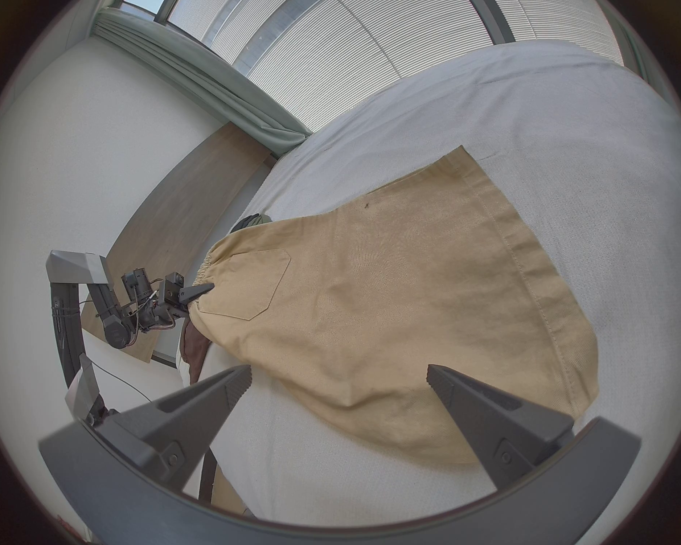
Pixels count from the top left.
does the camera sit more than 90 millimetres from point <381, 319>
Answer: Yes
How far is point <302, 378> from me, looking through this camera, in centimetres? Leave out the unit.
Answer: 15.3
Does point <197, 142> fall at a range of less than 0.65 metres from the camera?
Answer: No
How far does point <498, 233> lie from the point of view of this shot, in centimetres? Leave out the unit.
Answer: 12.1
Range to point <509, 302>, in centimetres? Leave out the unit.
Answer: 9.8
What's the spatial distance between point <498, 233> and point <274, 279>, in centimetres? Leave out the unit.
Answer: 25.6
